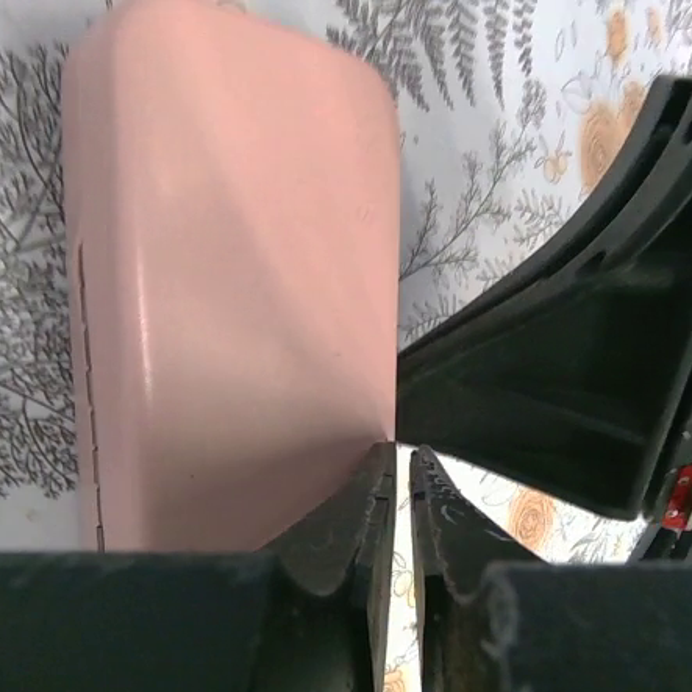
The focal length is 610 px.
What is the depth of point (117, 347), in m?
0.10
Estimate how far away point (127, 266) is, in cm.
10.2
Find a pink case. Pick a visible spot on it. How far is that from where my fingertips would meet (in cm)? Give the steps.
Where the fingertips would meet: at (400, 459), depth ~ 14.9 cm
Pink case: at (230, 144), depth ~ 11.1 cm
Ahead = object depth - fingertip depth = 11.1 - 14.9 = -3.8 cm
Right of the fingertips ~ -3.1 cm
Down from the fingertips ~ -6.3 cm
Total distance = sqrt(ahead**2 + right**2 + down**2) = sqrt((-3.8)**2 + (-3.1)**2 + (-6.3)**2) = 8.0 cm
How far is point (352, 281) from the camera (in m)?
0.14
